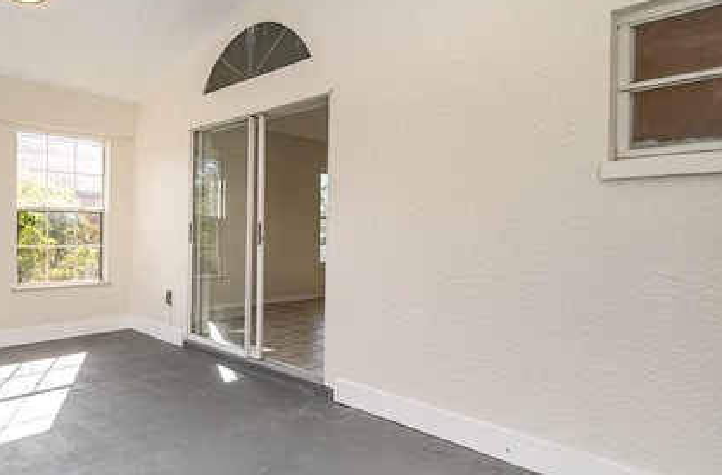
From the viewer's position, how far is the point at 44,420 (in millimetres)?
2631

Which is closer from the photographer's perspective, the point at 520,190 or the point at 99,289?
the point at 520,190

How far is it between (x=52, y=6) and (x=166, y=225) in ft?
7.43

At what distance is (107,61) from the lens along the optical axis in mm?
4141

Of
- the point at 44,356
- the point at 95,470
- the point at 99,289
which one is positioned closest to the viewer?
the point at 95,470

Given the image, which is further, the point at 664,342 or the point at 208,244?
the point at 208,244

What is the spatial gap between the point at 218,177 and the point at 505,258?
112 inches

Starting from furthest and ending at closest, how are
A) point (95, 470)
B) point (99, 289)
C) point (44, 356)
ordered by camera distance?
1. point (99, 289)
2. point (44, 356)
3. point (95, 470)

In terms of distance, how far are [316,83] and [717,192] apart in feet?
7.88

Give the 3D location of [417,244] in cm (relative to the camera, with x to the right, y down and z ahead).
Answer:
(32, 4, 292)

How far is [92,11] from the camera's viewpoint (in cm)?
339

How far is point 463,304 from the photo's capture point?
2.74 meters

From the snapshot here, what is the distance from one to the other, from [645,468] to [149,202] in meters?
4.81

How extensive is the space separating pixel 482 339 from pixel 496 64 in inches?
59.8

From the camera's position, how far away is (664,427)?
7.26 ft

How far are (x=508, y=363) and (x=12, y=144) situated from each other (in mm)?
4790

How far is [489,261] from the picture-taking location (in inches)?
105

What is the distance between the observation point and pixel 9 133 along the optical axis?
409cm

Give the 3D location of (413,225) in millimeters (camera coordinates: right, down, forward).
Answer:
(305, -78, 2934)

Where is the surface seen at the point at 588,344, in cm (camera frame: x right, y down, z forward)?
(107, 51, 238)

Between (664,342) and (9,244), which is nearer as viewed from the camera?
(664,342)

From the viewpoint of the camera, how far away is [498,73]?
263 centimetres

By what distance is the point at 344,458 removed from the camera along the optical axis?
2477 millimetres
